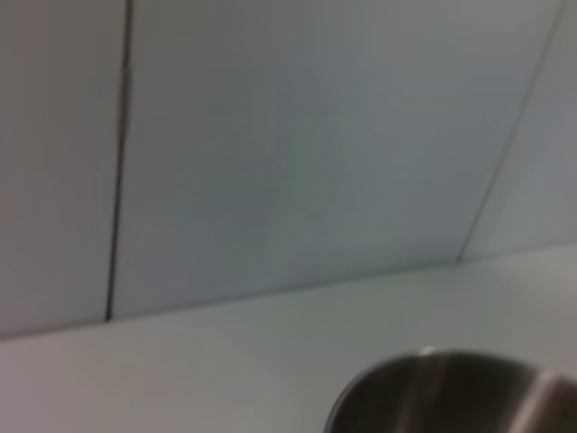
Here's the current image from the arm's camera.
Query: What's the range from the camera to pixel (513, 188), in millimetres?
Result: 607mm.
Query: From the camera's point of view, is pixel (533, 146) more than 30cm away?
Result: Yes.
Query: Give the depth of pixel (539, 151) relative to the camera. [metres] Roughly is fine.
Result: 0.60m.
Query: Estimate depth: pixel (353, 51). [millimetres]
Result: 408mm.
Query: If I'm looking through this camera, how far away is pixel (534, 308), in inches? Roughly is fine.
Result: 22in.
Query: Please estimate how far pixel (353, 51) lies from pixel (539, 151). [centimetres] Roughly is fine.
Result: 30cm.
